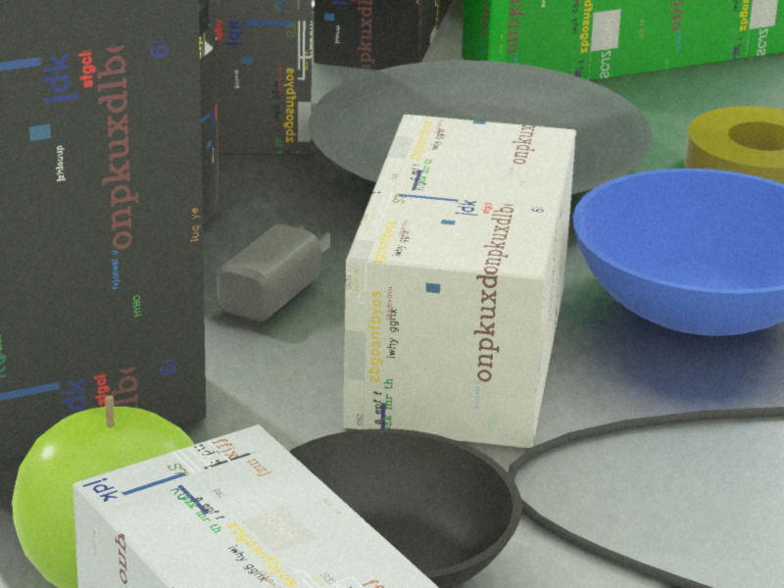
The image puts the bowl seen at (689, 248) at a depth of 88.2 centimetres.
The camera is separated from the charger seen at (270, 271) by 82.6 centimetres.
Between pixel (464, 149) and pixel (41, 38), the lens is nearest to pixel (41, 38).
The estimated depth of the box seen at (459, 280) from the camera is 72.9 centimetres.
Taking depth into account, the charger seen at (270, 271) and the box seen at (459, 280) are 12.0 centimetres apart.
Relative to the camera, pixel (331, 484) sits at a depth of 71.2 centimetres.
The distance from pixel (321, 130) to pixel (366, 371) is 22.1 centimetres.
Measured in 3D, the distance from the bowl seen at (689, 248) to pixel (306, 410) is 19.8 centimetres.
